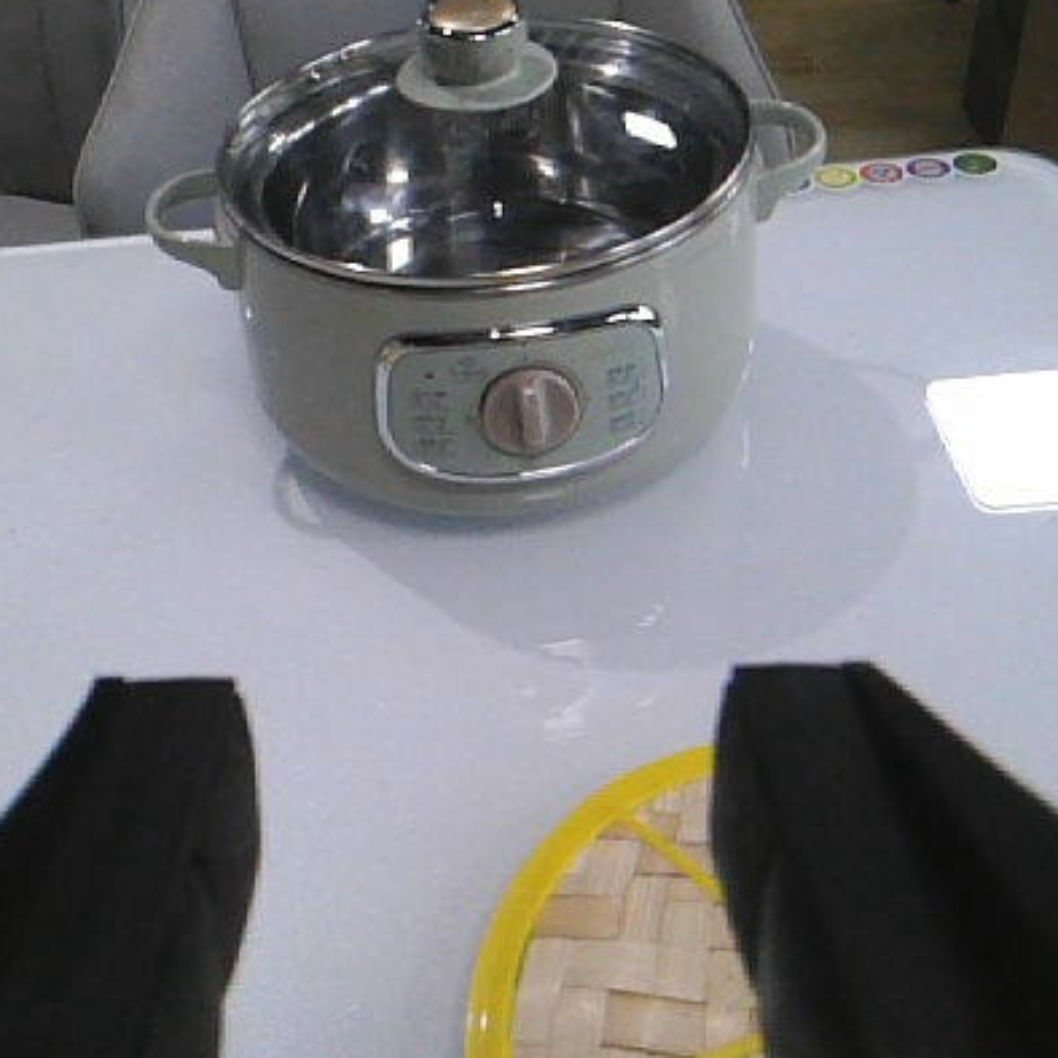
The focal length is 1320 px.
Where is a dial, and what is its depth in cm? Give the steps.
Location: (533, 406)
Edge pixels: (482, 410), (581, 410)
Size in pixels = 581 − 482 = 99 px
Real size ≈ 4.0 cm
Depth = focal length × real size / size in pixels = 1320 × 4.0 / 99 = 53.3 cm
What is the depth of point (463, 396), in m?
0.53
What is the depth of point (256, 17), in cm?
91.5
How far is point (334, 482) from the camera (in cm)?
63.7
